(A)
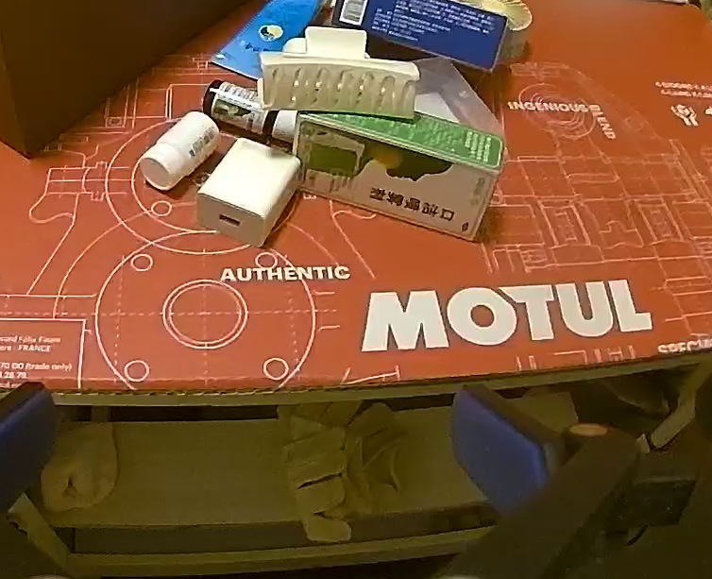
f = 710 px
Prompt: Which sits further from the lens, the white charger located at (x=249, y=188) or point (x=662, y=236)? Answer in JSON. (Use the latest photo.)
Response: {"estimate": "point (x=662, y=236)"}

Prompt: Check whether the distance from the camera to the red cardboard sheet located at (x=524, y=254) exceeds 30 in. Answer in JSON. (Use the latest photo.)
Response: {"estimate": false}

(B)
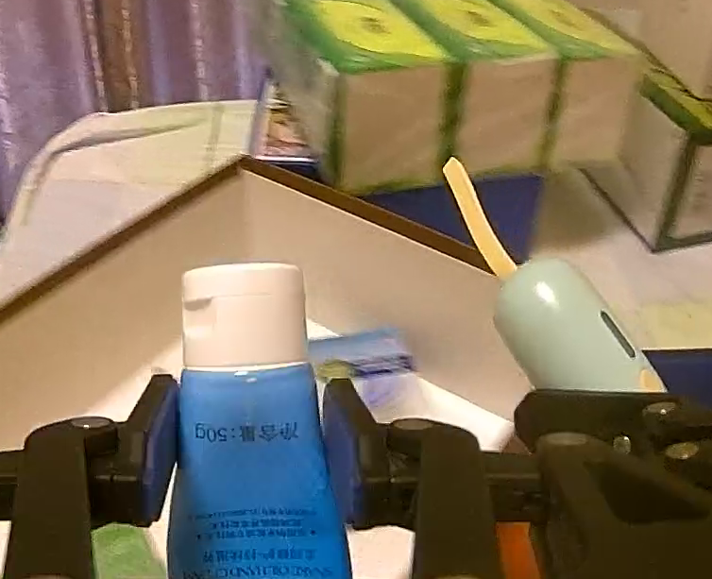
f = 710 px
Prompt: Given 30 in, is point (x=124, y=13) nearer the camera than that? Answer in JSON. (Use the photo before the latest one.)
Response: {"estimate": true}

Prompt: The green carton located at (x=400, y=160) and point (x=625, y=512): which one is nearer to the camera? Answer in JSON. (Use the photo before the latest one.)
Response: {"estimate": "point (x=625, y=512)"}

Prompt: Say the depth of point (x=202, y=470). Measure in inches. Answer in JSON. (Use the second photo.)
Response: {"estimate_in": 5.2}

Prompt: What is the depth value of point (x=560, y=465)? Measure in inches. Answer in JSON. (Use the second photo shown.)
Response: {"estimate_in": 3.6}

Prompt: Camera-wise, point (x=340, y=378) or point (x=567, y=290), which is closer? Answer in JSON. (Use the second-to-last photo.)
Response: {"estimate": "point (x=340, y=378)"}

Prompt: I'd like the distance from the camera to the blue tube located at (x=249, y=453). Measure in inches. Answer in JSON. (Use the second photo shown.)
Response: {"estimate_in": 5.3}

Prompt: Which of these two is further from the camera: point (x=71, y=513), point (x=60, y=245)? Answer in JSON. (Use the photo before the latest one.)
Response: {"estimate": "point (x=71, y=513)"}

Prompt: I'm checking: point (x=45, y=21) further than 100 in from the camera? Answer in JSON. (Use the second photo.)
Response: {"estimate": false}

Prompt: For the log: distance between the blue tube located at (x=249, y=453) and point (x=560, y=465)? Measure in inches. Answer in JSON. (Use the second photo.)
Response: {"estimate_in": 2.5}

